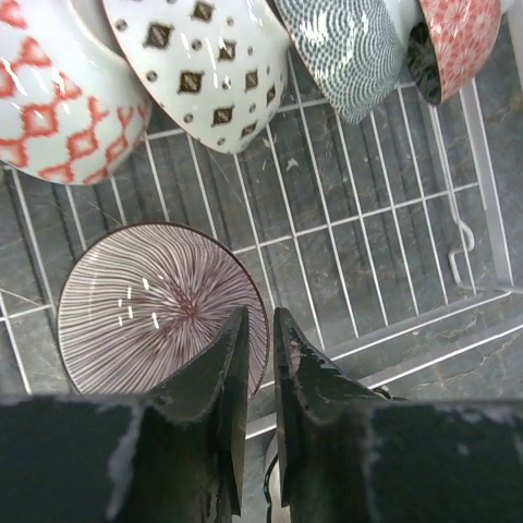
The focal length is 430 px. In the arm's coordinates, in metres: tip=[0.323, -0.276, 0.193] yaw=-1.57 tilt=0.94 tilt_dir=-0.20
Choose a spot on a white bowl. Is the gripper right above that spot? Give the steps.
White bowl: pixel (16, 70)
Spot straight below the gripper: (202, 294)
Offset right in the image ≈ -0.089 m
Offset up in the image ≈ 0.096 m
Image right, in the arm's axes = (cos(yaw), sin(yaw)) = (cos(-1.57), sin(-1.57)) = (0.001, -1.000)
Image up, in the arm's axes = (-sin(yaw), cos(yaw)) = (1.000, 0.001)
Move = offset right × image right + offset up × image up = -0.089 × (0.001, -1.000) + 0.096 × (1.000, 0.001) = (0.096, 0.089) m
Goal = tip + move = (0.323, -0.276) + (0.096, 0.089) = (0.419, -0.187) m
Distance to move = √(0.096² + 0.089²) = 0.131 m
Lined up (within 0.02 m)? 0.131 ≥ 0.02, so no
